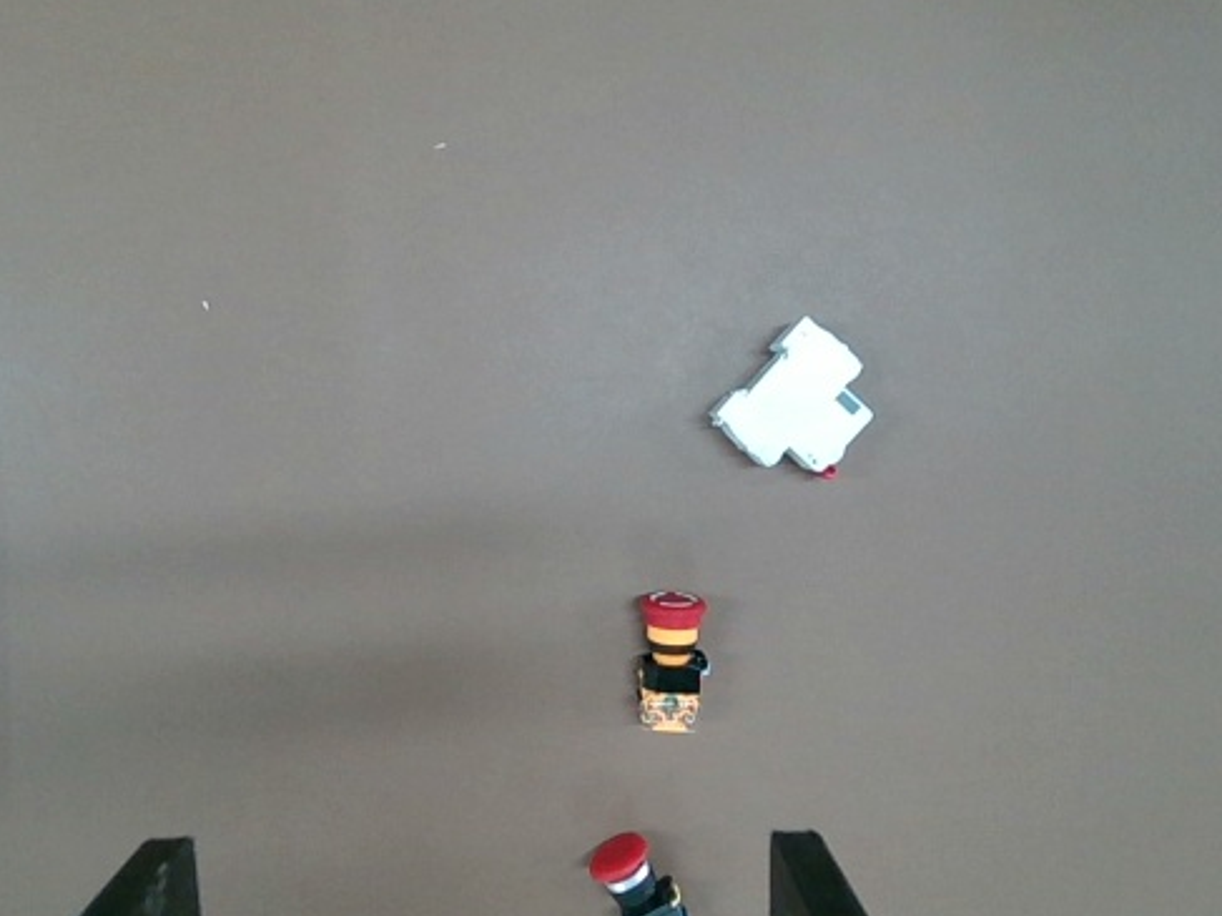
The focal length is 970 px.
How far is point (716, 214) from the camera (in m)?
0.564
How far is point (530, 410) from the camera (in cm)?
57.6
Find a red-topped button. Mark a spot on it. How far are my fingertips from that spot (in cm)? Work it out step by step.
Where the fingertips would meet: pixel (483, 852), depth ~ 16.4 cm
Red-topped button: pixel (623, 857), depth ~ 57.8 cm
Forward = object depth - fingertip depth = 57.8 - 16.4 = 41.4 cm
Right of the fingertips ~ 5.6 cm
Down from the fingertips ~ 15.4 cm
Straight-line distance = sqrt(forward**2 + right**2 + down**2) = sqrt(41.4**2 + 5.6**2 + 15.4**2) = 44.5 cm
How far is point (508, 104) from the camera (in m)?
0.561
